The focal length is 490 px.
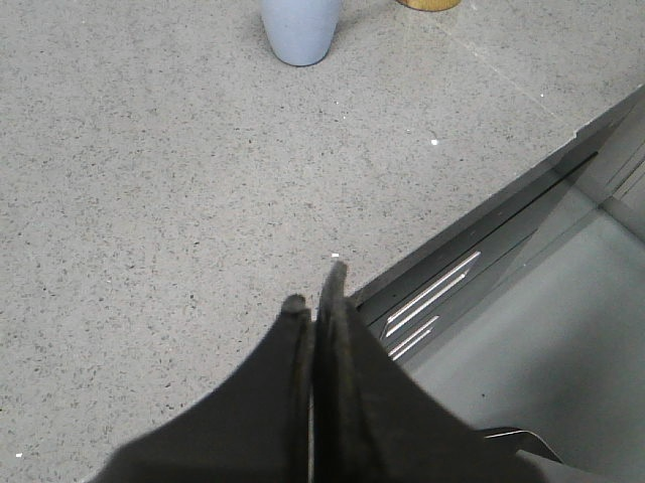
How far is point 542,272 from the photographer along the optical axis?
1.33 m

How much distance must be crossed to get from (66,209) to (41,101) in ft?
0.40

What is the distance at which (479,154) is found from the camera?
16.29 inches

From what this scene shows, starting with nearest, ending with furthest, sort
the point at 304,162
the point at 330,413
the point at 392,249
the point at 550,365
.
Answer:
the point at 330,413, the point at 392,249, the point at 304,162, the point at 550,365

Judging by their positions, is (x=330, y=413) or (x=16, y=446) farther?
(x=16, y=446)

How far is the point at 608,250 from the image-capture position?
4.492 ft

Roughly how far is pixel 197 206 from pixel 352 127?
0.486 feet

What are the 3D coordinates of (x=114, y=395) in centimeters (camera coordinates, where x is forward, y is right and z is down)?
(30.8, -12.9, 10.9)

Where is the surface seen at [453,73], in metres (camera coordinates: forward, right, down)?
(0.463, 0.121, -0.136)

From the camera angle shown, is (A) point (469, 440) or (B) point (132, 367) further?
(B) point (132, 367)

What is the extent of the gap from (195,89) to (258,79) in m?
0.06

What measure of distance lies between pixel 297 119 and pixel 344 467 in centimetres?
38.1

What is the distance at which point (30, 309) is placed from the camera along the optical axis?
0.34 meters

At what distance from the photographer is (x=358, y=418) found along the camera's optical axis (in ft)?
0.23

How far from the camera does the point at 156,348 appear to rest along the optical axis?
324mm

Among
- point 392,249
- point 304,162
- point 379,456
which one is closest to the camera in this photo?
point 379,456

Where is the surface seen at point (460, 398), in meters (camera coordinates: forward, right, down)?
(1.158, 0.318, 0.419)

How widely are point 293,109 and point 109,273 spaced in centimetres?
20.3

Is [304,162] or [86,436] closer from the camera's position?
[86,436]

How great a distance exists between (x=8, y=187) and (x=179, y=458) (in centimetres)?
40.6

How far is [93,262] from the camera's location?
1.166ft

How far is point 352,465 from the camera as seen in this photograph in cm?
6.7

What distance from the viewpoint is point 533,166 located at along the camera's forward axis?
1.340ft
